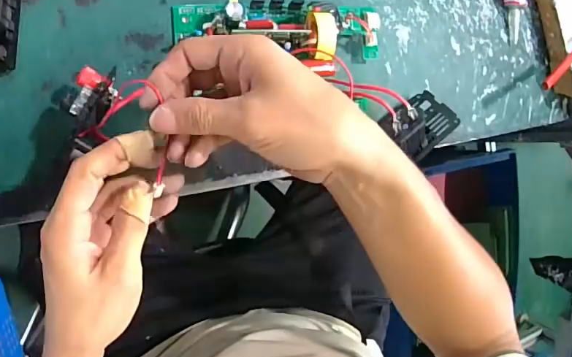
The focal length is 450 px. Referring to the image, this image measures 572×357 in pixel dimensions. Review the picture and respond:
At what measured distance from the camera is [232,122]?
23.3 cm

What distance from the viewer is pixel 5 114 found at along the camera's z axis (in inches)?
11.89

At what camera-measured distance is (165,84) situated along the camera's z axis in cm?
25.3

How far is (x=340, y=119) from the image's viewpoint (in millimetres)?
240

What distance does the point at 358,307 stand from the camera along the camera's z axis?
51.4 cm

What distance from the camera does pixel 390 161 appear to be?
25.6cm

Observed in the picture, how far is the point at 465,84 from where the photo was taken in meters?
0.417

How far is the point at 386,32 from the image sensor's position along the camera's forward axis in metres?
0.386

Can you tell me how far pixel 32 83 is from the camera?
30.7 centimetres
